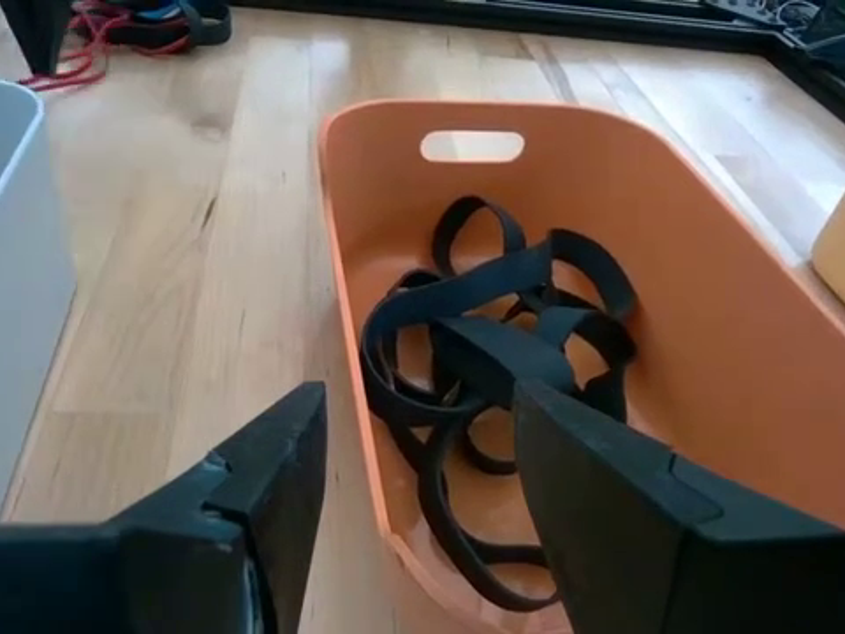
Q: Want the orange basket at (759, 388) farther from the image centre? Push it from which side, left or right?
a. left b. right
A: a
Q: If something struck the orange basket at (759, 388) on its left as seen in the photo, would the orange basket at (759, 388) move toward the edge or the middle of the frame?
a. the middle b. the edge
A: b
